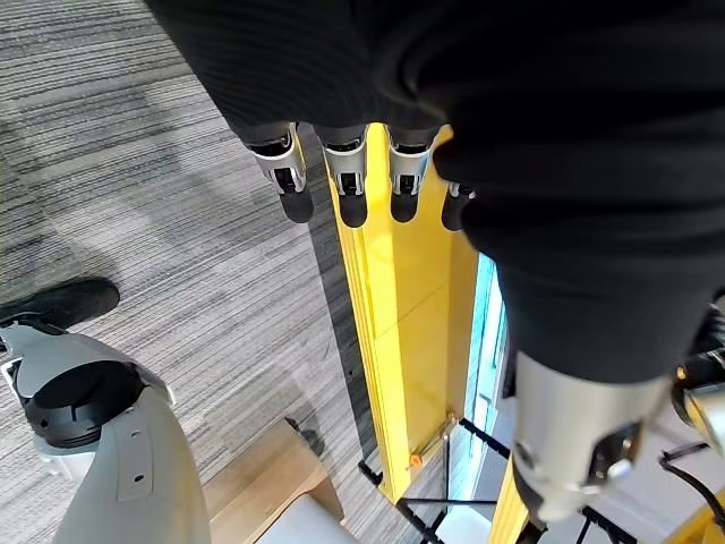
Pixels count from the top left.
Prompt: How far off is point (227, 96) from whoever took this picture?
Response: 0.082 meters or so.

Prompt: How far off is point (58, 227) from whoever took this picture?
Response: 0.498 meters or so.

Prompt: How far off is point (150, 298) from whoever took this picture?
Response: 0.608 meters or so.

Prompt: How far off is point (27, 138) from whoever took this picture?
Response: 0.450 meters or so.

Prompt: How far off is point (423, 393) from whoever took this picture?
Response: 1.039 meters or so.

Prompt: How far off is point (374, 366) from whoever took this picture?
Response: 0.804 meters or so.

